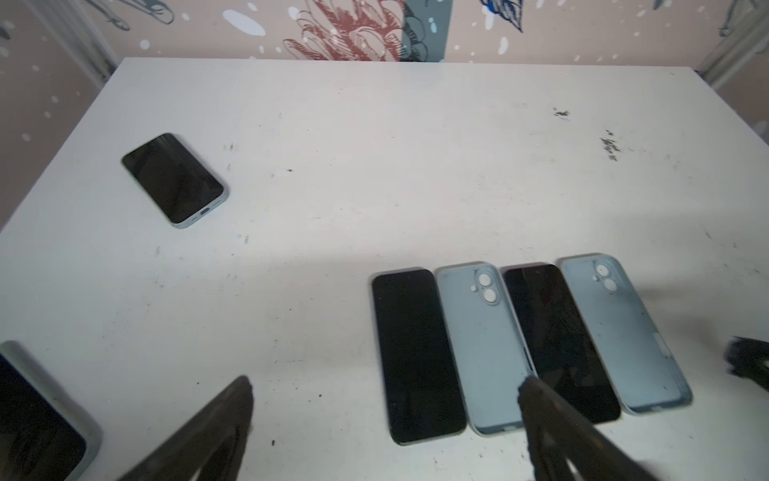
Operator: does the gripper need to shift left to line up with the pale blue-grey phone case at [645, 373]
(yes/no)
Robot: no
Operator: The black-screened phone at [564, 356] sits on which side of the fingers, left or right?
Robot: For the black-screened phone at [564, 356], it's right.
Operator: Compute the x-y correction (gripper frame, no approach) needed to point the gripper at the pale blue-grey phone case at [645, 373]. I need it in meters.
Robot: It's 0.267 m right and 0.152 m down.
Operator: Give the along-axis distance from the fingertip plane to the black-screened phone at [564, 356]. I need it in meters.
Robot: Close to 0.128 m.
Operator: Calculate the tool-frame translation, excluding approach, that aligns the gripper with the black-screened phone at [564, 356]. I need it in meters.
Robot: The gripper should go 0.186 m right and 0.137 m down.
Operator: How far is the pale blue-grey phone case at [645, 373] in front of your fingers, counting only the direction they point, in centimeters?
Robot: 12.1 cm ahead.
